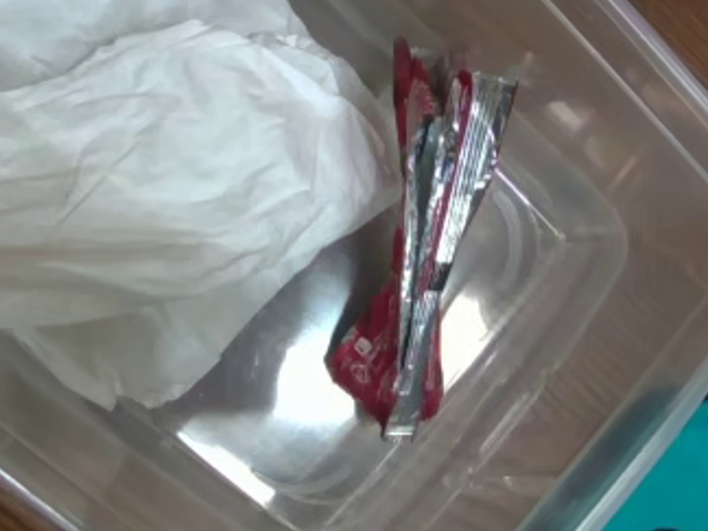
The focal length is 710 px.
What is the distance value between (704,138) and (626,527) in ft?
0.60

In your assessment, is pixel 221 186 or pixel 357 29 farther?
pixel 357 29

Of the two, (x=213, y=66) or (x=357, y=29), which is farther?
(x=357, y=29)

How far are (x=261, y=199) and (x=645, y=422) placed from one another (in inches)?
5.13

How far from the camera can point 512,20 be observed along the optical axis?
0.714 ft

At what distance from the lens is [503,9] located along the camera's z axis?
21.6 cm

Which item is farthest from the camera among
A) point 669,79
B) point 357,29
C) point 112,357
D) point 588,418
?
point 588,418

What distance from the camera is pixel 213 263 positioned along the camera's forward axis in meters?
0.22

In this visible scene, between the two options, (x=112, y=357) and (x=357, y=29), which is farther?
(x=357, y=29)

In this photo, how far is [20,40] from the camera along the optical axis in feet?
0.77

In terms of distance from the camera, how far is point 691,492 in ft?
1.03

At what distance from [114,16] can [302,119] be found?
7.3cm

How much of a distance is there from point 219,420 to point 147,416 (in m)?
0.03

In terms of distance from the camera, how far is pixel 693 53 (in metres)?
0.31

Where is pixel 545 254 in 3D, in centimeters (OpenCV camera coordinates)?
(7.6, -0.4, 29.3)

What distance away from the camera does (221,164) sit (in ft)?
0.74

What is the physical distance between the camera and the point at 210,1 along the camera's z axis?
238mm

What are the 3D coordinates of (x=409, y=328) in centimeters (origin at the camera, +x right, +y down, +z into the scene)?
(1.7, 2.1, 22.9)

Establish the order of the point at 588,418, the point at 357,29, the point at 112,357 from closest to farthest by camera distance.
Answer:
the point at 112,357 → the point at 357,29 → the point at 588,418

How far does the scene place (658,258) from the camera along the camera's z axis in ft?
0.90

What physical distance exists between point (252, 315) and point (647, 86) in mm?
138

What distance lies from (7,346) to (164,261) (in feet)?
0.20

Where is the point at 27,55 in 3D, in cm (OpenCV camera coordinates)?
(-11.0, -7.0, 23.4)
